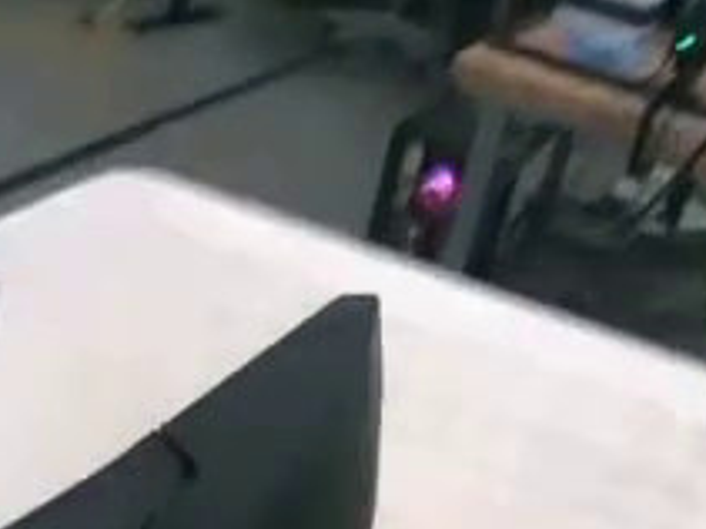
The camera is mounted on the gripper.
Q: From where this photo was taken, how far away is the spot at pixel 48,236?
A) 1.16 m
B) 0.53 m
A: B
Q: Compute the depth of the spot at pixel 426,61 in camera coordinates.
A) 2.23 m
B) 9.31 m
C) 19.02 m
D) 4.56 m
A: D
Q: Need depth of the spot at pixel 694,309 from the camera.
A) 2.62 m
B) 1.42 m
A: A
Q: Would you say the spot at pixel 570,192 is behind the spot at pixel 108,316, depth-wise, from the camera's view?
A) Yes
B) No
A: A
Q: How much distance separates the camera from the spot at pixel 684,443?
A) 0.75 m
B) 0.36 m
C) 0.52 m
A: C
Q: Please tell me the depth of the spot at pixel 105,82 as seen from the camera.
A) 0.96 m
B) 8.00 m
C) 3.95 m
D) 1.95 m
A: C
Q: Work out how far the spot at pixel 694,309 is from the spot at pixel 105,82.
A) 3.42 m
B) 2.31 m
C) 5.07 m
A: B
